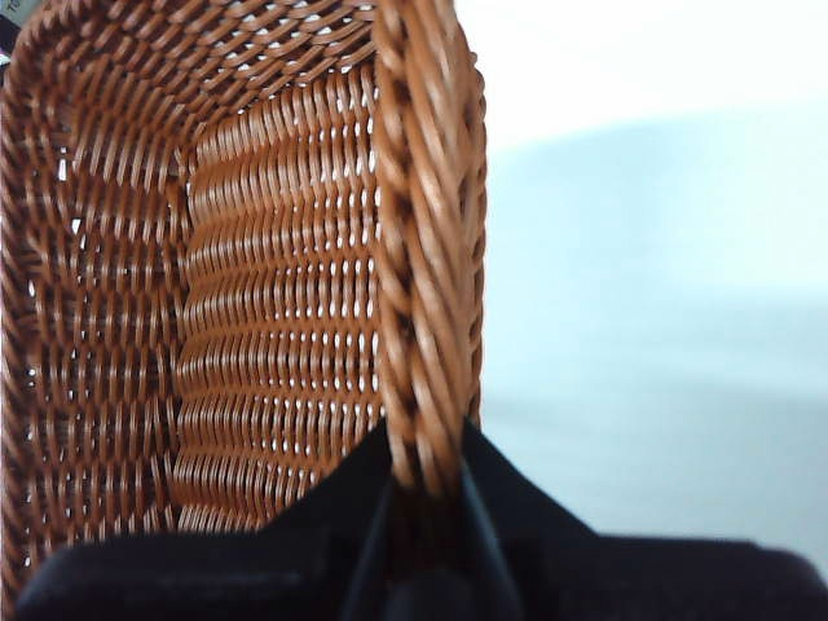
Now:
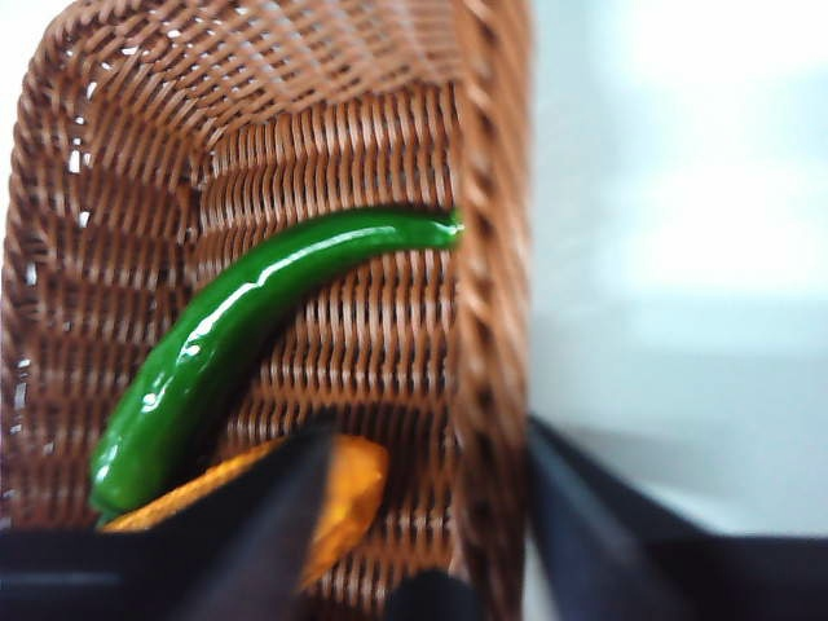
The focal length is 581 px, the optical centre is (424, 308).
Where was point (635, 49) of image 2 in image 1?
[752, 205]
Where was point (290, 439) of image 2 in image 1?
on the gripper
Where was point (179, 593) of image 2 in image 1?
on the gripper
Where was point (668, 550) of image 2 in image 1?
on the gripper
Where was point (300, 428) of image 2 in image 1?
on the gripper
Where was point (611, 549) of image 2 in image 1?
on the gripper
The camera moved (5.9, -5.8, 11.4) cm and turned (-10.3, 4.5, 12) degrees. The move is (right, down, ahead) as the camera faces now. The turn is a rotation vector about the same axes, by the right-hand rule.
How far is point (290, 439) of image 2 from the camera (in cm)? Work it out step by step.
Same point in image 1: it moves with the camera, so can't triangulate
Depth by eye ≈ 11.0 cm
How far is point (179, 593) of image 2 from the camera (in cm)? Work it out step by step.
Same point in image 1: it moves with the camera, so can't triangulate
Depth by eye ≈ 6.4 cm
